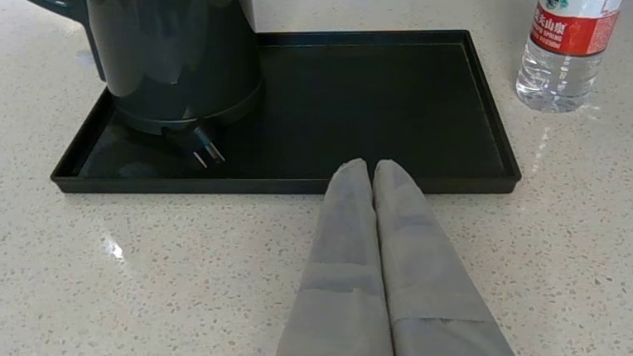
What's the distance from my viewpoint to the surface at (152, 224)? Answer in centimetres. 39.0cm
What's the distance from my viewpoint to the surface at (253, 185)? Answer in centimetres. 40.2cm
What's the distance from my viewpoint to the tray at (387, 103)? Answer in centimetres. 49.4cm
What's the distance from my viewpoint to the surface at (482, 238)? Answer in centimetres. 36.8cm
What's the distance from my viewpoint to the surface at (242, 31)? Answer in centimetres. 45.1cm
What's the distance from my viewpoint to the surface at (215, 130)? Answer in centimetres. 43.2cm
